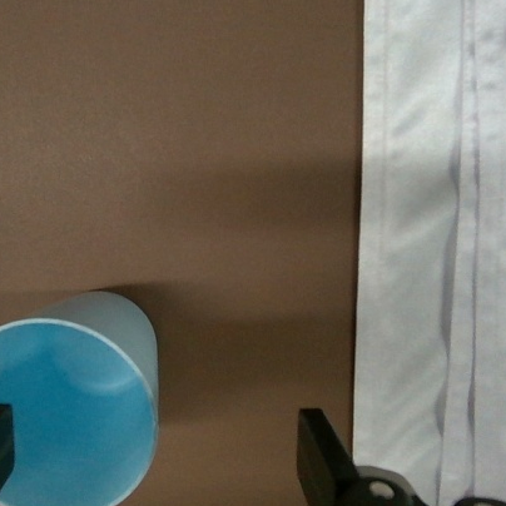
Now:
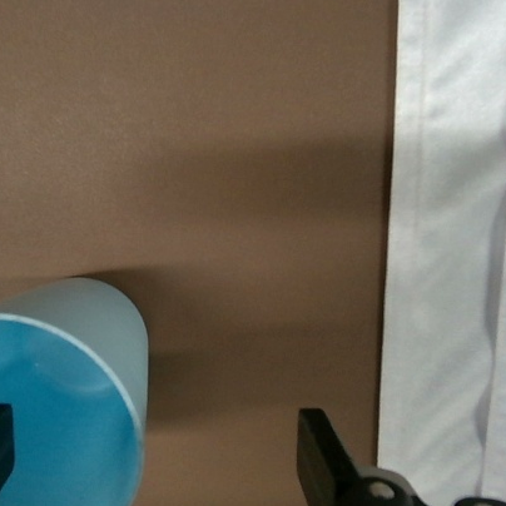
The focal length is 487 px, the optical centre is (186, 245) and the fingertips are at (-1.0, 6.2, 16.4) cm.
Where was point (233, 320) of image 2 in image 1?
[230, 326]
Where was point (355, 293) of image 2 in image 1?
[331, 302]
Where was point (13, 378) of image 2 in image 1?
[46, 376]
